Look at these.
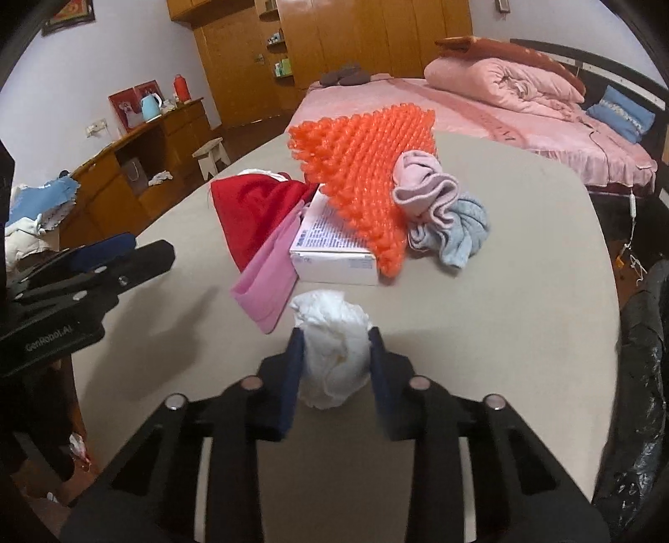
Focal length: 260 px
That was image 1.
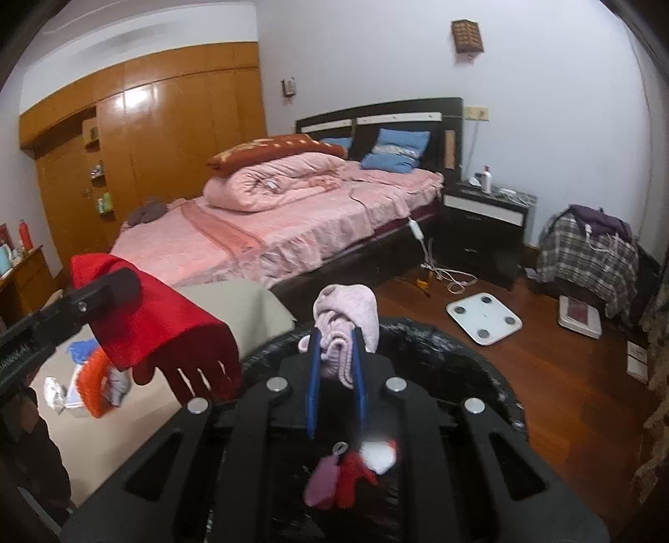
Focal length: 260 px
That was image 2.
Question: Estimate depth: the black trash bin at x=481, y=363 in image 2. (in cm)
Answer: 23.8

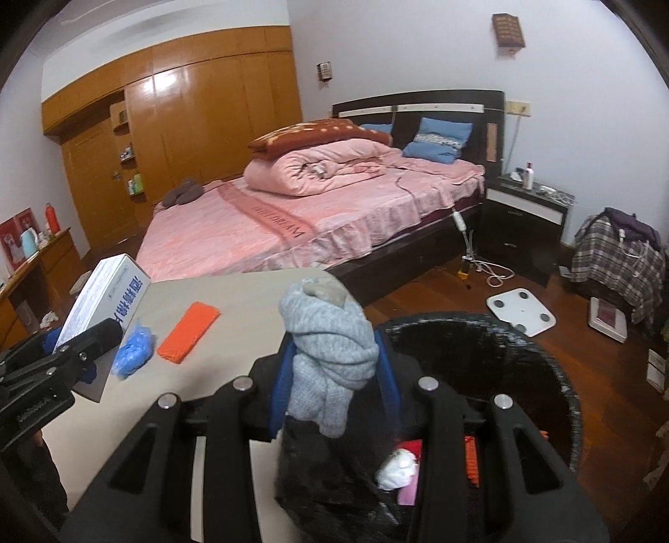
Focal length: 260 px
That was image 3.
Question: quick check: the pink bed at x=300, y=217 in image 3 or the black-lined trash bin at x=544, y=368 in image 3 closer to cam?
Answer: black-lined trash bin

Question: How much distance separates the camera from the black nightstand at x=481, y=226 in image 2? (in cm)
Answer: 114.0

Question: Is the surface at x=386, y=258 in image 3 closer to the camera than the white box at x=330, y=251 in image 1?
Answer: nope

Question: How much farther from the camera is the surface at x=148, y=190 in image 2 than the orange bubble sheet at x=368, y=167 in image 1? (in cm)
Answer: 224.8

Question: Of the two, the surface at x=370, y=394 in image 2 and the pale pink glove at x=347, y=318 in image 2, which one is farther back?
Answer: pale pink glove at x=347, y=318 in image 2

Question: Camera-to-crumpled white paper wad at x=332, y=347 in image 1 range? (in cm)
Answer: 10.5

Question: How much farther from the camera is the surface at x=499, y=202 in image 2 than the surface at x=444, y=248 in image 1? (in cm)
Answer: 85.7

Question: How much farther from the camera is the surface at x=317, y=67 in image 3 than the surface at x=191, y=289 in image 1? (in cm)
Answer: 202.8

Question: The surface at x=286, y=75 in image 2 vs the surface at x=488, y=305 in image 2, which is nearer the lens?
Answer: surface at x=488, y=305 in image 2

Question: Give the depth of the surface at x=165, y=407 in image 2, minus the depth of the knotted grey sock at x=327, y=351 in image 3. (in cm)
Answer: 14.5

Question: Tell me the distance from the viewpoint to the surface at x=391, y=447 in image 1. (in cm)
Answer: 10.1

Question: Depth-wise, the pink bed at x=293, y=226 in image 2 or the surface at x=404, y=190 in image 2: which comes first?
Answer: pink bed at x=293, y=226 in image 2

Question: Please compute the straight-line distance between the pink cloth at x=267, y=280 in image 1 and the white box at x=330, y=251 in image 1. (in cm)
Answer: 4.2

